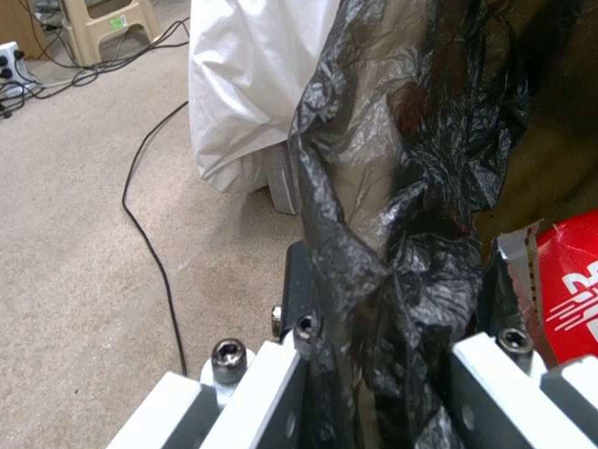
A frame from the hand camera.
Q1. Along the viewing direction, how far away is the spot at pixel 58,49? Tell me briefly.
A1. The distance from the camera to the spot at pixel 58,49 is 1.897 m.

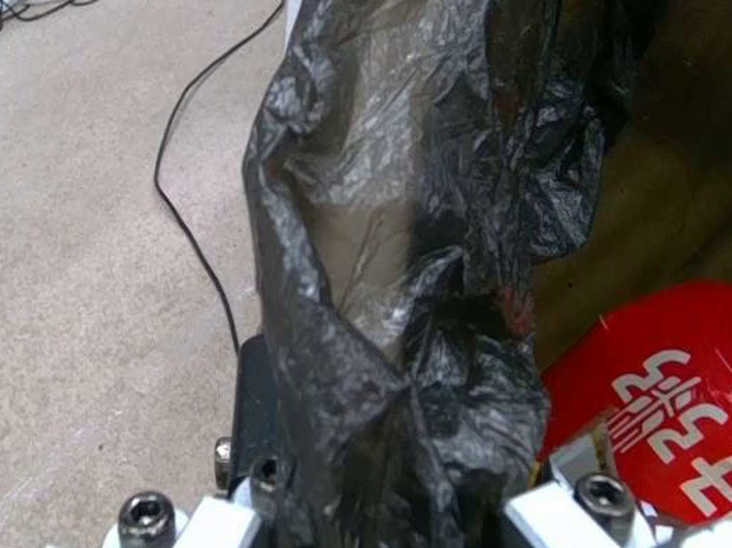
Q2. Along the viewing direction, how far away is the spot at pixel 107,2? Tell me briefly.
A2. The distance from the camera to the spot at pixel 107,2 is 1.551 m.

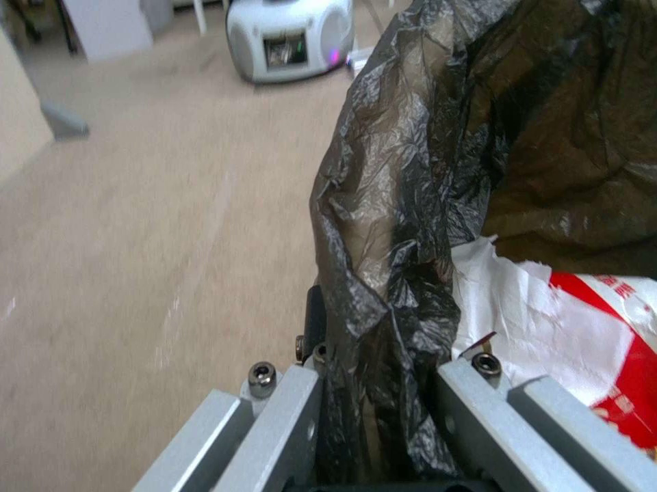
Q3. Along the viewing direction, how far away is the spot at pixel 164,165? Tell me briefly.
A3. The distance from the camera to the spot at pixel 164,165 is 0.990 m.

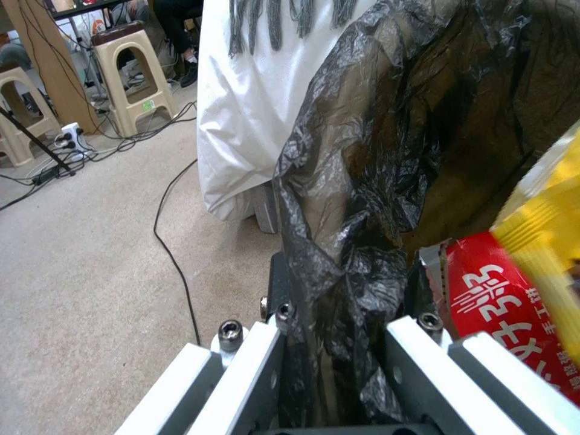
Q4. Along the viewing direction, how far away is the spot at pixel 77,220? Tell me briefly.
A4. The distance from the camera to the spot at pixel 77,220 is 1.151 m.

